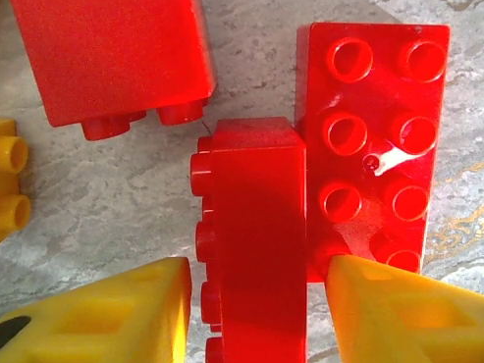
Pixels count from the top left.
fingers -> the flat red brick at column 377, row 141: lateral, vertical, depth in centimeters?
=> 2.8 centimetres right / 3.0 centimetres up / 1.3 centimetres forward.
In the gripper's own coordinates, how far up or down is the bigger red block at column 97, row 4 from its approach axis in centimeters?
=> 6.3 centimetres up.
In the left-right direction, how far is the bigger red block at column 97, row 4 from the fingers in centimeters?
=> 2.9 centimetres left.
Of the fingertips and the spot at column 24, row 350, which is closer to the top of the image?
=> The fingertips.
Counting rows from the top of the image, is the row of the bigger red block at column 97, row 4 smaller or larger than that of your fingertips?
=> Smaller.
